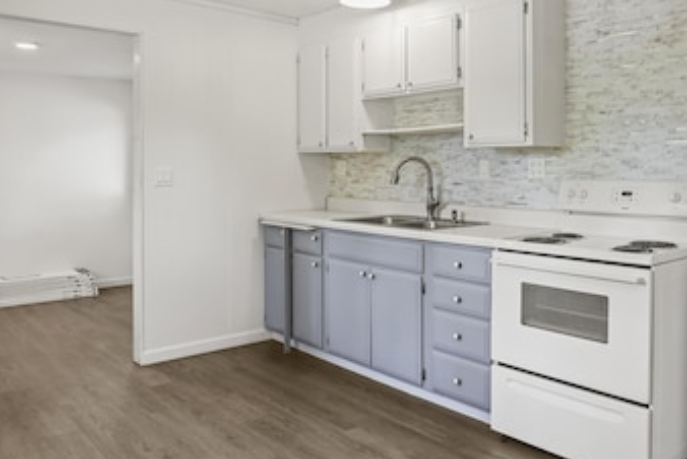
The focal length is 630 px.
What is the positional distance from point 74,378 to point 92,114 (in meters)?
3.85

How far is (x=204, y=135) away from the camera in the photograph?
4517mm

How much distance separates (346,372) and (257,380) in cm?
55

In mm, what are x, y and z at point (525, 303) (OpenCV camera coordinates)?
(837, 334, 2827)

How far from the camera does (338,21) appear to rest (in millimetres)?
4487

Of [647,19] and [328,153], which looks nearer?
[647,19]

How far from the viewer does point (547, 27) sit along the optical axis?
126 inches

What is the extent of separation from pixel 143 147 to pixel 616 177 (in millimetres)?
2964

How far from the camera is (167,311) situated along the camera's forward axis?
4433mm

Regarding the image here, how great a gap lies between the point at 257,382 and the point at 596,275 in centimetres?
224

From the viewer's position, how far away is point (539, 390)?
2.78 meters

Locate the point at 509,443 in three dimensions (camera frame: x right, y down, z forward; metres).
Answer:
(0.79, 0.99, 2.97)

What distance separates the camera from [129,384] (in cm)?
402

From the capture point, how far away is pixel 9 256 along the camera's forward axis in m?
6.76

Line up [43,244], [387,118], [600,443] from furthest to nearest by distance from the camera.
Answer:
[43,244]
[387,118]
[600,443]

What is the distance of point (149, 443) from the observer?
3.18 metres

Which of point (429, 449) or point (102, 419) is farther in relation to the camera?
point (102, 419)

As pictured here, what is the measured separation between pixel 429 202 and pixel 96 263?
15.1ft

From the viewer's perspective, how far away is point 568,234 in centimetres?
315

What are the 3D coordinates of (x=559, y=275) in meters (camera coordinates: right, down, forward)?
(0.94, 0.19, 2.65)

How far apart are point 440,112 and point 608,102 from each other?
124cm

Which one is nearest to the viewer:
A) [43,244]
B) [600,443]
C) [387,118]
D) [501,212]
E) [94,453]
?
[600,443]

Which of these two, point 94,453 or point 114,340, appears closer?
point 94,453
